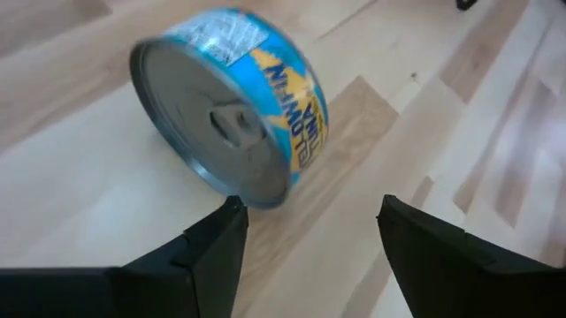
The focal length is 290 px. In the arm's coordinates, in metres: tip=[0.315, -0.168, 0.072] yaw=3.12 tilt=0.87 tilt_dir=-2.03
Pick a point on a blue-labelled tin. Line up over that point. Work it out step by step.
Blue-labelled tin: pixel (225, 80)
Where the gripper would land: (260, 233)
Offset right in the image ~ -0.043 m
Offset up in the image ~ 0.028 m
Image right, in the arm's axes = (cos(yaw), sin(yaw)) = (cos(3.12), sin(3.12)) = (-1.000, 0.022)
Image up, in the arm's axes = (-sin(yaw), cos(yaw)) = (-0.022, -1.000)
Move = offset right * image right + offset up * image up = -0.043 * (-1.000, 0.022) + 0.028 * (-0.022, -1.000) = (0.042, -0.029) m
New position = tip + move = (0.315, -0.168) + (0.042, -0.029) = (0.357, -0.197) m
Length of the move = sqrt(0.042**2 + (-0.029)**2) = 0.051 m
Lined up already (within 0.02 m)? 0.051 >= 0.02, so no
